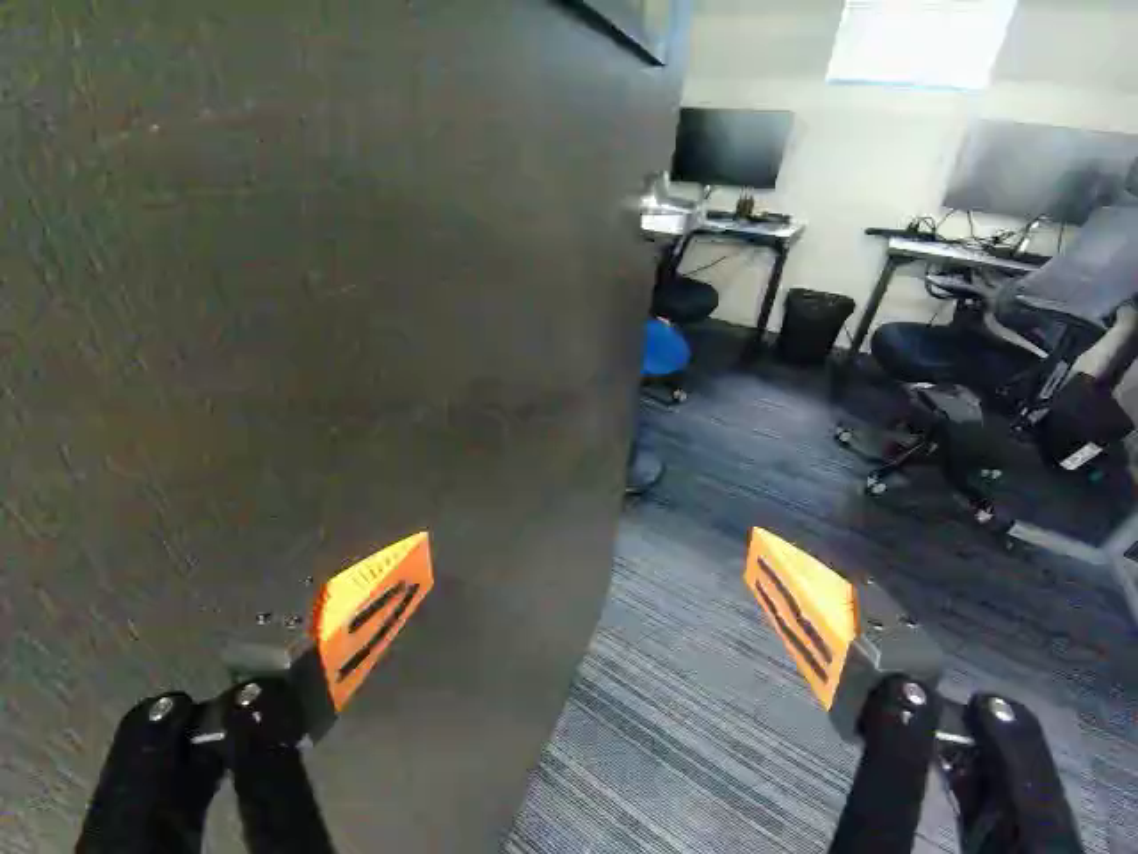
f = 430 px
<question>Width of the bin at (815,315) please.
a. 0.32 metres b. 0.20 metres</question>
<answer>a</answer>
